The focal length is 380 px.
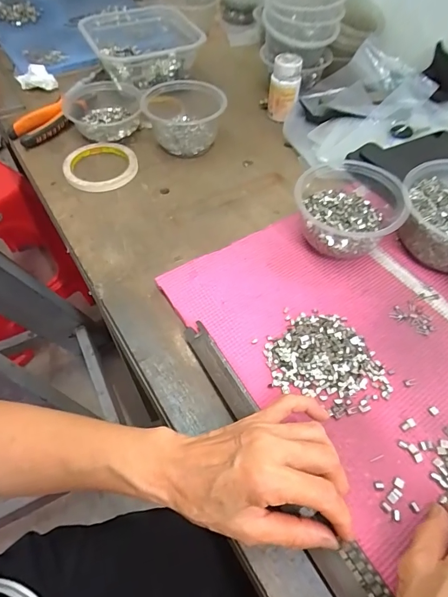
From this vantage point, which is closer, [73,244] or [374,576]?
[374,576]

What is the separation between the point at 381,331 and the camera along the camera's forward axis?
37.5 cm

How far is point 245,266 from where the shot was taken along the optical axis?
41.5 centimetres

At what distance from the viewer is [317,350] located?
351 millimetres

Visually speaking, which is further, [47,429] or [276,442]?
[47,429]

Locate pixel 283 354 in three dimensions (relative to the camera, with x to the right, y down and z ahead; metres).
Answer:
(0.055, 0.052, 0.351)

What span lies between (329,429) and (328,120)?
46.7 centimetres

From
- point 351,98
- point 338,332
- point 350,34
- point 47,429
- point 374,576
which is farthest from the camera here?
point 350,34

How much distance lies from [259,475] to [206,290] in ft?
0.669

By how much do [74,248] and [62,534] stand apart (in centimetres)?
33.2

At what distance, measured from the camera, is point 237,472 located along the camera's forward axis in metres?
0.244

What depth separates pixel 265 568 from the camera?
273mm

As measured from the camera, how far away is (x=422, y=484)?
294 mm

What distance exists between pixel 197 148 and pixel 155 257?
0.660ft

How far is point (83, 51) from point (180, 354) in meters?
0.624

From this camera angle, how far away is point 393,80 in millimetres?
621

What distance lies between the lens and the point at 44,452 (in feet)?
0.918

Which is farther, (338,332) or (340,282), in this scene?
(340,282)

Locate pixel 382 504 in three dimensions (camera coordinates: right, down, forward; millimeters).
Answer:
(119, 155, 286)

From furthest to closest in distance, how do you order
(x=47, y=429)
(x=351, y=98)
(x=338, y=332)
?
(x=351, y=98), (x=338, y=332), (x=47, y=429)

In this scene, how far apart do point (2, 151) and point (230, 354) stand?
1377 mm

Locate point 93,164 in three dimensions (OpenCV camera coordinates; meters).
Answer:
(-0.181, -0.185, 0.526)

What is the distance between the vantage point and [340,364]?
0.347 metres
